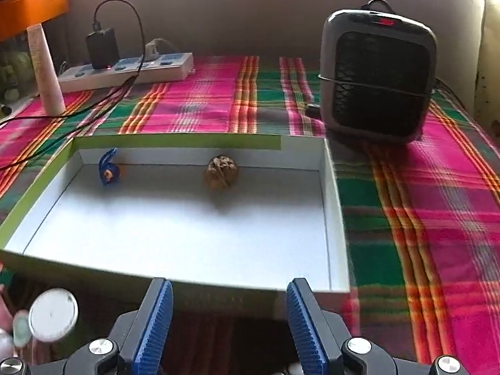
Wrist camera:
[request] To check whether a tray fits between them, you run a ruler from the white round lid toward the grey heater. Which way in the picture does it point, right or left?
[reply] right
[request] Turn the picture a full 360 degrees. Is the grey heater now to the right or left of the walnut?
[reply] right
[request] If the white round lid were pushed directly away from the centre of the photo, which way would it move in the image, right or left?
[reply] left
